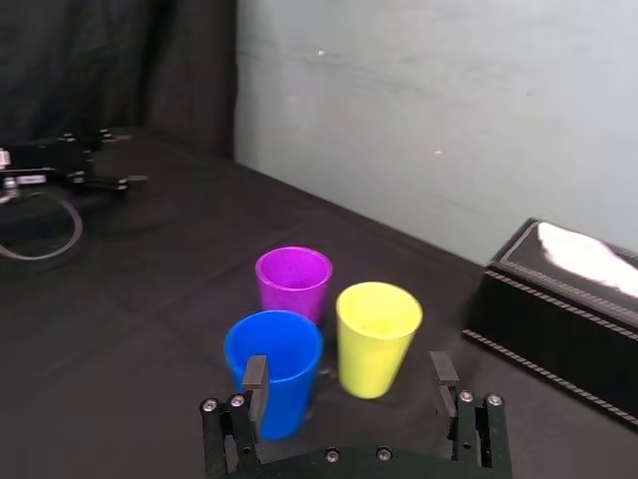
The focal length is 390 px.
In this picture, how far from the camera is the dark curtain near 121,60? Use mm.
800 mm
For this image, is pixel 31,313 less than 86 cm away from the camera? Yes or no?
Yes
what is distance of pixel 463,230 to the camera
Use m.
0.790 m
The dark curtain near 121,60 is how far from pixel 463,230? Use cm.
78.0 cm
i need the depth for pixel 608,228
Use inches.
24.6 in
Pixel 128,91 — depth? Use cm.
84.8 cm
